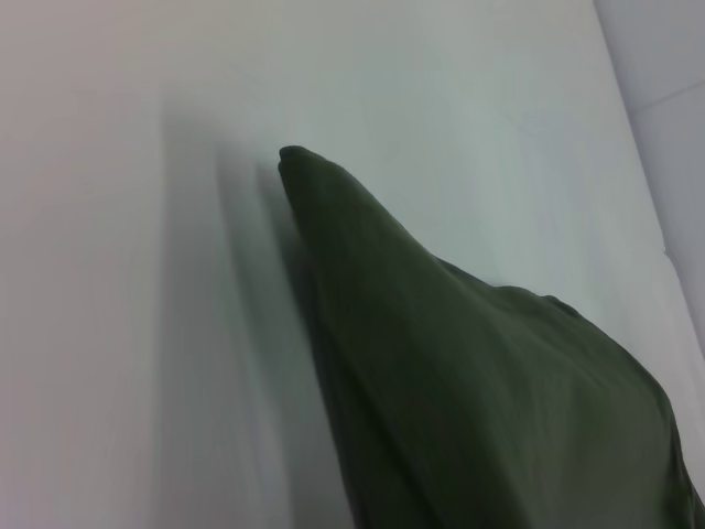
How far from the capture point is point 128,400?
0.160 meters

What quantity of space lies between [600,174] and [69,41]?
1.738 feet

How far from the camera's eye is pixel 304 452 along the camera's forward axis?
201mm

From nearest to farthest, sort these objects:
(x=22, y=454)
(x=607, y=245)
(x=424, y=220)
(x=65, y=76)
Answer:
1. (x=22, y=454)
2. (x=65, y=76)
3. (x=424, y=220)
4. (x=607, y=245)

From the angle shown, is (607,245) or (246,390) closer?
(246,390)

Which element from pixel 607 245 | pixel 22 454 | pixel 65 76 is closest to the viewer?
pixel 22 454

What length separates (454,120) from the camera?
0.381 metres

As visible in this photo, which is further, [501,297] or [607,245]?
[607,245]

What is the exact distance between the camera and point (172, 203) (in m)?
0.192

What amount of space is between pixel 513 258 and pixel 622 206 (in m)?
0.315

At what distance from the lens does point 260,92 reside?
0.243 m

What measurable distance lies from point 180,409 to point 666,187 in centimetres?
74.1

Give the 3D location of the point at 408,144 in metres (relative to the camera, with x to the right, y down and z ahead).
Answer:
(0.031, -0.060, 0.325)

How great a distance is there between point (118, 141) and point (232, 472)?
0.094m

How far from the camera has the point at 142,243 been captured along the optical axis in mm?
179

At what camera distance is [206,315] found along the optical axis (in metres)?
0.188

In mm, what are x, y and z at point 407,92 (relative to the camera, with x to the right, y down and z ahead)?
(32, -90, 343)

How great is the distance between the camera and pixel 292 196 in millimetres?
235

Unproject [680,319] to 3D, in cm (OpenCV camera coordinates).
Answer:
(34.0, 5.2, 68.8)

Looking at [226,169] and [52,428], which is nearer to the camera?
[52,428]

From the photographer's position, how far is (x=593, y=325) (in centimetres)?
42.7

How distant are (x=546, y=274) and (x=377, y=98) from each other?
0.569 feet

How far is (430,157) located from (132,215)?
195mm
